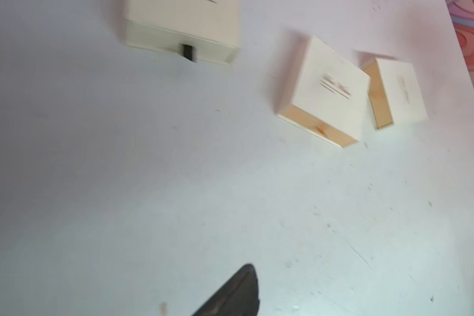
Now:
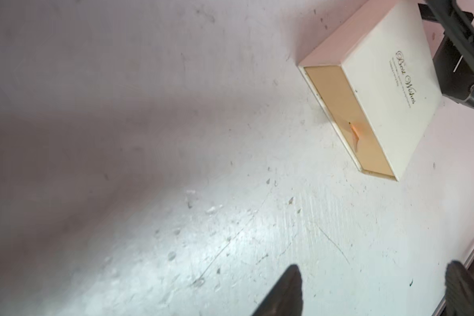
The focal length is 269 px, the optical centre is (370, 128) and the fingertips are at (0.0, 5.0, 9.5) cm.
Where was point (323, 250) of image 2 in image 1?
[350, 257]
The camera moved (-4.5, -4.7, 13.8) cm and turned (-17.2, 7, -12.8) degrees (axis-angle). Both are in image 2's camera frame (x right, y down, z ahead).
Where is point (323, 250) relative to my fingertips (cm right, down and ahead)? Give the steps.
Match in image 1: (350, 257)
Lens distortion: small
With the camera's turn undone = (350, 257) rotated by (17.2, -7, 12.8) degrees = (302, 160)
Parallax in y = 160 - 250 = -90 px
Pixels from centre = 160 - 128 = 32 px
Depth = (focal length * move down - pixels from centre * move ahead) / parallax = (269 * (-4.7) - 32 * 13.8) / (-90) = (-1264.3 - 441.6) / (-90) = -1705.9 / (-90) = 19.0 cm
Right of the camera ~ -3.3 cm
Down from the camera ~ 8.1 cm
From the fingertips = (right, down, depth) - fingertips = (-3.3, 8.1, 19.0) - (0.0, 5.0, 9.5) = (-3.3, 3.1, 9.5) cm
Between the fingers? no
